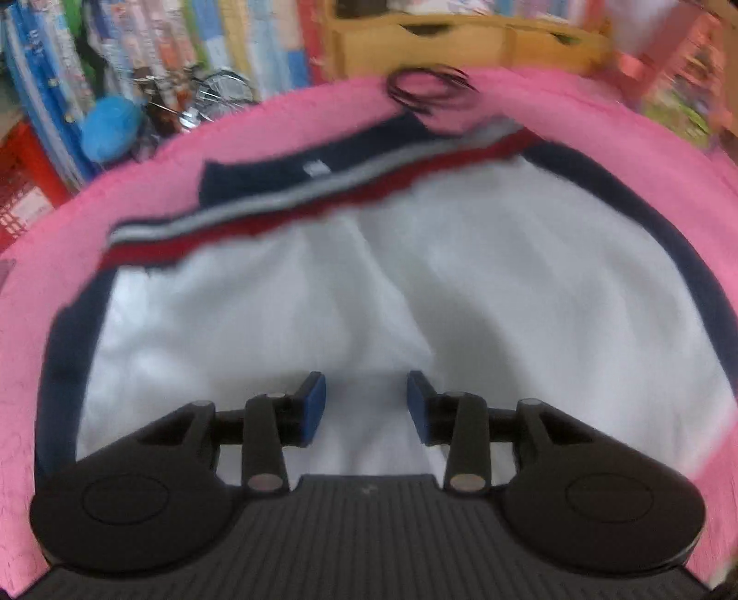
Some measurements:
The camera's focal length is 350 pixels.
Is the spot at pixel (497,435) located more distant from the camera compared to the spot at pixel (526,318)? Yes or no? -> No
how far the spot at pixel (144,196) from the spot at pixel (508,303)
In inches, please. Digits only. -> 13
between the spot at pixel (327,345) and the spot at pixel (144,196) which is further from camera -> spot at pixel (144,196)
What is the distance between the camera and the spot at pixel (508,303) (inches)? Digits only. -> 6
How long would a straight line from the spot at pixel (180,322) to the spot at pixel (526,318) be (inches)? Digits only. -> 7
